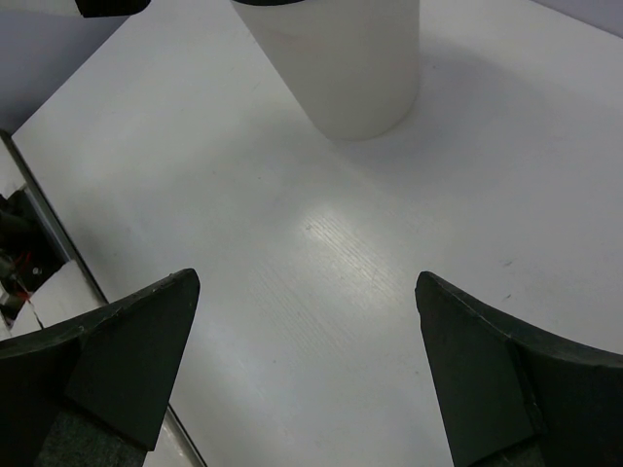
How far away from the viewer does point x=58, y=194 sit?
Answer: 25.5 inches from the camera.
How far away from the viewer does point x=32, y=75 sit?
Answer: 29.0 inches from the camera.
How far away from the viewer does point x=282, y=363 sit?
Answer: 17.5 inches from the camera.
